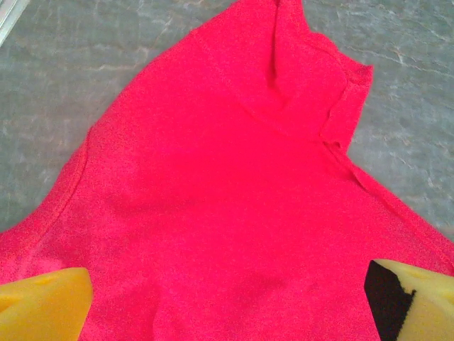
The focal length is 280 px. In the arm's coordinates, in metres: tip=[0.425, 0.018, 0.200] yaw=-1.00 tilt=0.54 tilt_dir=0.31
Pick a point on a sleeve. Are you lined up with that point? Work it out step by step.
Sleeve: at (319, 78)
Spot straight below the gripper: (201, 219)
Offset right in the image ≈ 0.124 m
Offset up in the image ≈ 0.144 m
Image right, in the arm's axes = (cos(yaw), sin(yaw)) = (cos(-1.00), sin(-1.00)) = (0.540, -0.841)
Image up, in the arm's axes = (-sin(yaw), cos(yaw)) = (0.841, 0.540)
Move = offset right × image right + offset up × image up = 0.124 × (0.540, -0.841) + 0.144 × (0.841, 0.540) = (0.188, -0.027) m
Target = tip + move = (0.425, 0.018) + (0.188, -0.027) = (0.613, -0.009) m
Length of the move = √(0.188² + (-0.027)²) = 0.190 m
Lined up (within 0.02 m)? 0.190 ≥ 0.02, so no
